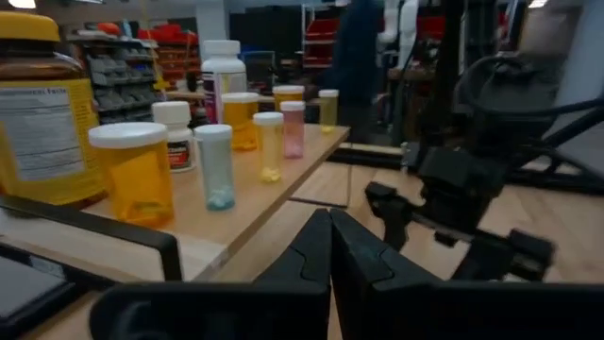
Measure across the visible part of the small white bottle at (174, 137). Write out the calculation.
Physical span ≈ 6.8 cm
Edge pixels: (169, 101), (179, 171)
Span in pixels = √((179 − 169)² + (171 − 101)²) = 71 px
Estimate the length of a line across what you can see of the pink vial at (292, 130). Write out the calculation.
Physical span ≈ 6.3 cm
Edge pixels: (292, 101), (292, 158)
Span in pixels = 158 − 101 = 57 px
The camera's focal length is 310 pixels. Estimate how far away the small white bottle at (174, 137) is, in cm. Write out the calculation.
Distance from the camera = focal length × physical span / span in pixels = 310 × 6.8 / 71 = 29.7 cm
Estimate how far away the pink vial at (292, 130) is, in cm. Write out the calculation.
Distance from the camera = focal length × physical span / span in pixels = 310 × 6.3 / 57 = 34.3 cm
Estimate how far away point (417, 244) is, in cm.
44.8
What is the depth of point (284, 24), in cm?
480.2
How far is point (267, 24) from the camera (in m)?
4.880
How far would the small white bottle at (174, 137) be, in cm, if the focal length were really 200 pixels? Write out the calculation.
Distance from the camera = focal length × physical span / span in pixels = 200 × 6.8 / 71 = 19.2 cm
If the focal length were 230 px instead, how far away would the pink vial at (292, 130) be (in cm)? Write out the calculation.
Distance from the camera = focal length × physical span / span in pixels = 230 × 6.3 / 57 = 25.4 cm
